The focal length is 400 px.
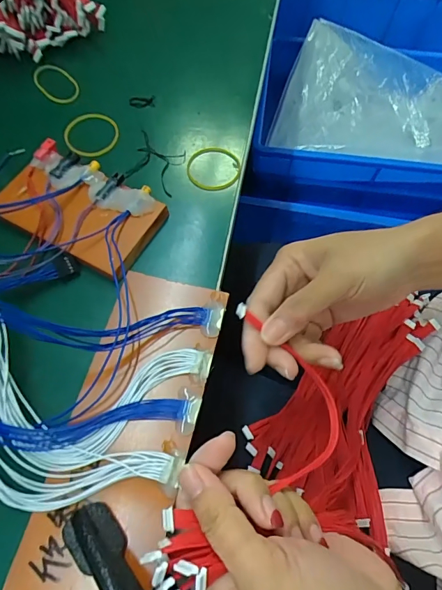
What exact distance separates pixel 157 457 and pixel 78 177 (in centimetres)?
21.6

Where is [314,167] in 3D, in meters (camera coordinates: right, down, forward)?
(0.159, -0.217, 0.682)

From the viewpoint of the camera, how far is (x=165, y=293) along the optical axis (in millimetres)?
279

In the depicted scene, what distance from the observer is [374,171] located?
26.59 inches

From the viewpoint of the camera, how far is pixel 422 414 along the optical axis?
13.61 inches

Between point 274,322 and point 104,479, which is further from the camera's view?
point 274,322

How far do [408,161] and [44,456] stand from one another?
0.66m

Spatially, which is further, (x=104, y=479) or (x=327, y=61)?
(x=327, y=61)

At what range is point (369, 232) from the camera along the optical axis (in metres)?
0.29

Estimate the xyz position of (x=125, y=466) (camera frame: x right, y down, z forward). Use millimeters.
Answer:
(-54, 96, 226)

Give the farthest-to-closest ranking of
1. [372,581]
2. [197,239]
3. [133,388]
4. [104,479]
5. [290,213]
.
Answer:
[290,213]
[197,239]
[133,388]
[104,479]
[372,581]

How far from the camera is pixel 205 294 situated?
0.909 ft

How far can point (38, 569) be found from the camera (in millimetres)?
208

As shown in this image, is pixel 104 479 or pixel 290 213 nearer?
pixel 104 479

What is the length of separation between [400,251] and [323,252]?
54 millimetres

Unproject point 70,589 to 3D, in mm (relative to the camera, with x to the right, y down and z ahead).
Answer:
(-77, 151, 205)

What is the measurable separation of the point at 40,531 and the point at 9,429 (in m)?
0.06

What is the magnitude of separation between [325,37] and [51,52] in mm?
520

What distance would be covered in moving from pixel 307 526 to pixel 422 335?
0.24 m

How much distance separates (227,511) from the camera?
203 millimetres

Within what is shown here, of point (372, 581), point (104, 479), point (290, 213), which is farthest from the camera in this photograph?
point (290, 213)

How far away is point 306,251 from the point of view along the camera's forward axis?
285 mm

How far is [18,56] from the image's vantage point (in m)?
0.40
